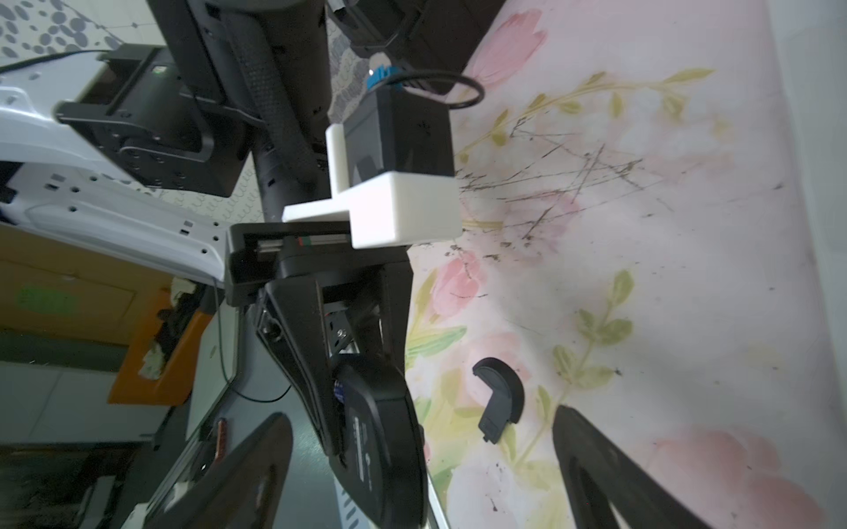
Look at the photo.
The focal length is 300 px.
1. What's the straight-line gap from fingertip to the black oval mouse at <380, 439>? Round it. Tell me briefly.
The black oval mouse at <380, 439> is located 2 centimeters from the end effector's fingertips.
